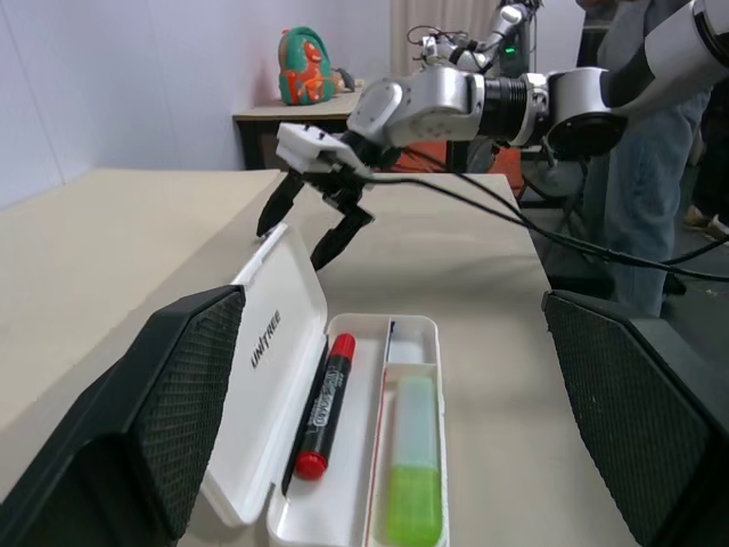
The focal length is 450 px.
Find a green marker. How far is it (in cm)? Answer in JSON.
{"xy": [414, 492], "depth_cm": 21.5}
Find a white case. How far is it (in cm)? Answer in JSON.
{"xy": [333, 512], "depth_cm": 22.9}
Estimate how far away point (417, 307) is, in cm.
39.4
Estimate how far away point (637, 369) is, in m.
0.069
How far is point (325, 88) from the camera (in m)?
1.422
